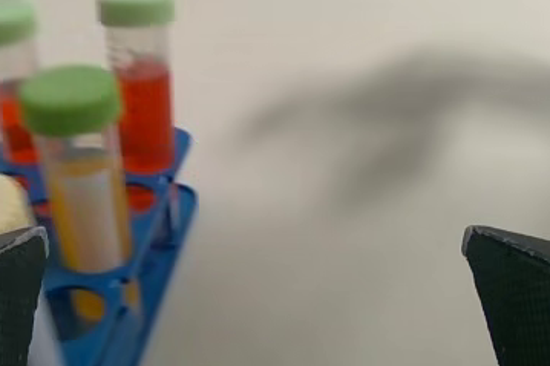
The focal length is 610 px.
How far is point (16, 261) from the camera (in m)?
0.090
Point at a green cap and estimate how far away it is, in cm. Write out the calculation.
Pixel: (71, 100)
Opposite edges: (22, 108), (117, 91)
Size in pixels = sqrt((117 - 22)^2 + (108 - 91)^2) = 97 px
Actual size ≈ 3.0 cm
Distance from the camera = focal length * actual size / size in pixels = 610 * 3.0 / 97 = 18.9 cm
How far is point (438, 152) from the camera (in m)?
0.363
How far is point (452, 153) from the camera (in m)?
0.361
